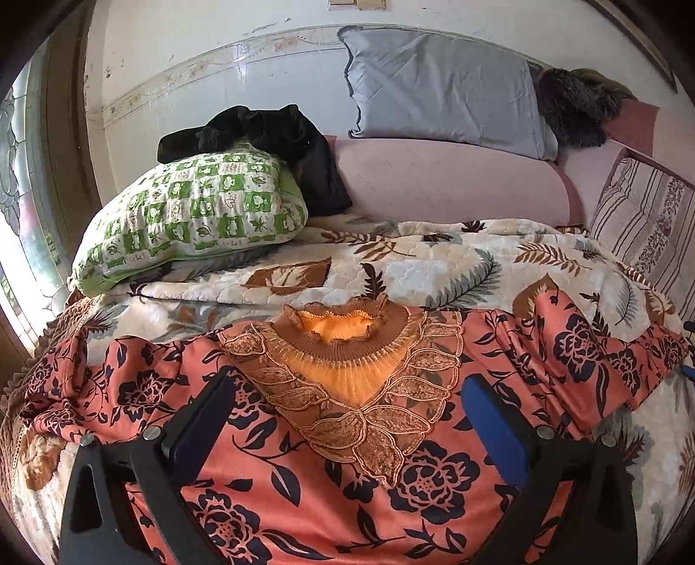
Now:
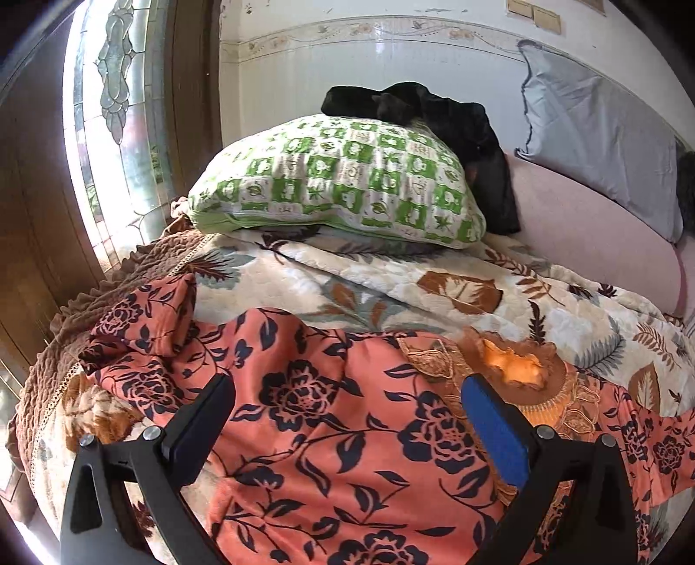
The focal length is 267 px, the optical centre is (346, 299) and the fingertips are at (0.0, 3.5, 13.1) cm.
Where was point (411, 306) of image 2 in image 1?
[238, 304]
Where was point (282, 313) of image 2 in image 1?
[129, 338]
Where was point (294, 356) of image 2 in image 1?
[142, 368]
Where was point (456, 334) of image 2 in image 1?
[278, 315]
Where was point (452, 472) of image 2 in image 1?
[241, 427]
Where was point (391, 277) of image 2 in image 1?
[219, 286]
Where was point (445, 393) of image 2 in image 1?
[259, 366]
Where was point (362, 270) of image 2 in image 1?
[196, 288]
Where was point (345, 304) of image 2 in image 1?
[187, 319]
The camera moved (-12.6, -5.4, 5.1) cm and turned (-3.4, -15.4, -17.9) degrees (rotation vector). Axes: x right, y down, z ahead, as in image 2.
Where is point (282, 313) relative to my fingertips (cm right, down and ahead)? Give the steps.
Match in image 1: (129, 338)
Lens distortion: too large to triangulate
Estimated depth: about 24.7 cm
Right of the camera = (x - centre x) * depth / focal length = (282 - 346) * 24.7 / 267 = -5.9 cm
Down from the camera = (y - centre y) * depth / focal length = (313 - 299) * 24.7 / 267 = 1.3 cm
From the fingertips = (right, down, depth) - fingertips = (-5.9, 1.3, 24.7) - (0.0, 3.5, 13.1) = (-5.9, -2.2, 11.6) cm
Would closing now pinch that exact spot? no
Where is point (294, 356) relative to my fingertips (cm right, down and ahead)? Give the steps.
Match in image 1: (142, 368)
Lens distortion: too large to triangulate
Estimated depth: about 23.8 cm
Right of the camera: about -4.8 cm
Down from the camera: about 5.3 cm
From the fingertips = (right, down, depth) - fingertips = (-4.8, 5.3, 23.8) - (0.0, 3.5, 13.1) = (-4.8, 1.8, 10.7) cm
Would closing now pinch that exact spot? no
